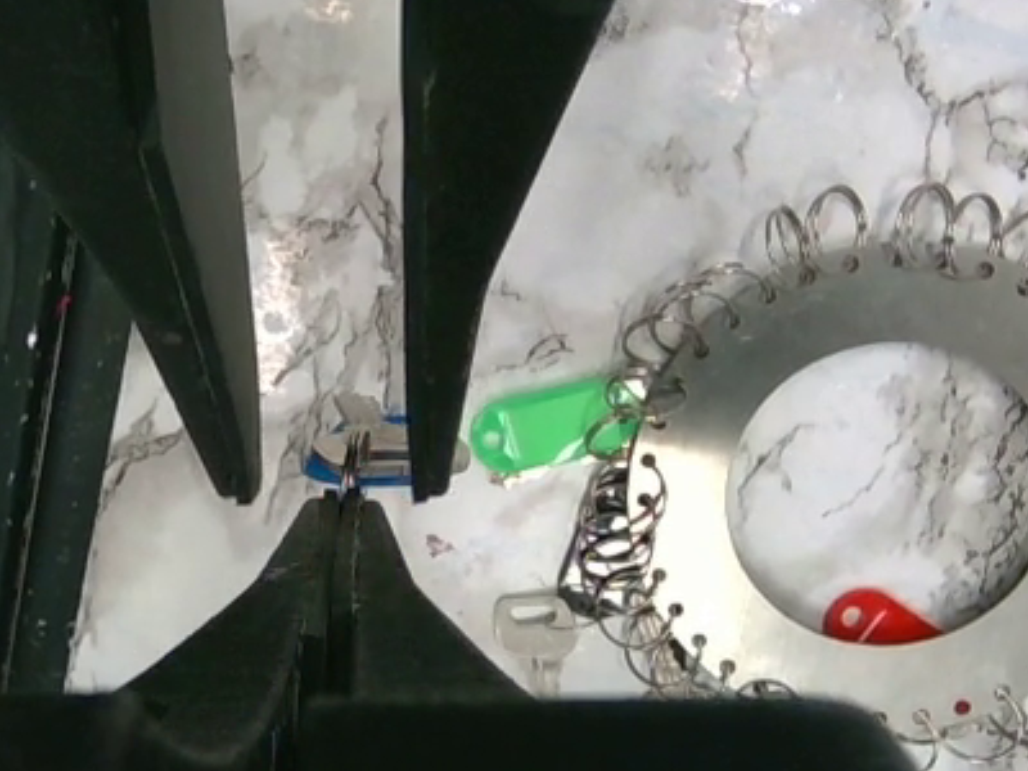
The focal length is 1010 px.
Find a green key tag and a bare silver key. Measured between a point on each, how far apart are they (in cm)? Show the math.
Green key tag: at (525, 433), depth: about 29.2 cm
Bare silver key: at (538, 633), depth: about 30.9 cm
Gap in the image plane: about 6.2 cm
Depth gap = 30.9 - 29.2 = 1.7 cm
Straight-line distance = sqrt(gap in the image plane^2 + depth gap^2) = sqrt(6.2^2 + 1.7^2) = 6.4 cm
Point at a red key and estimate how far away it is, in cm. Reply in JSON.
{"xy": [862, 615], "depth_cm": 29.1}
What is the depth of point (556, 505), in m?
0.300
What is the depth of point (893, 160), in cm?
26.4
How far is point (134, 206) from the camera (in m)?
0.097
